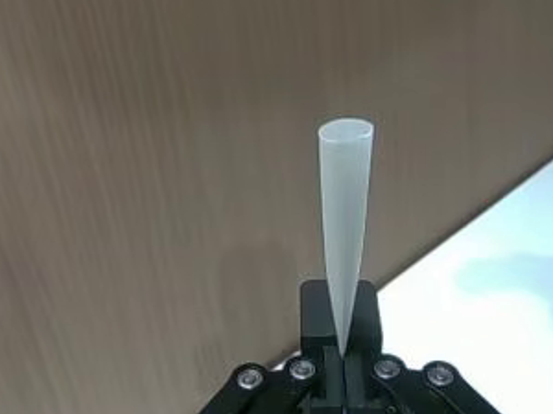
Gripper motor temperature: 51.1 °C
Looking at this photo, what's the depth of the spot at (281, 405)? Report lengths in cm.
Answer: 15.5
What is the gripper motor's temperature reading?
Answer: 51.1 °C
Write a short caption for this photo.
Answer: A gripper holds a translucent white cone by its narrow end, in front of a brown wood-grain surface.
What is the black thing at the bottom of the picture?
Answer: It is a robot gripper with its fingers close together.
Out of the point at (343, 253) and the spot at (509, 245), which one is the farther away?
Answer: spot at (509, 245)
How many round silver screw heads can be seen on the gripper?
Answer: Four.
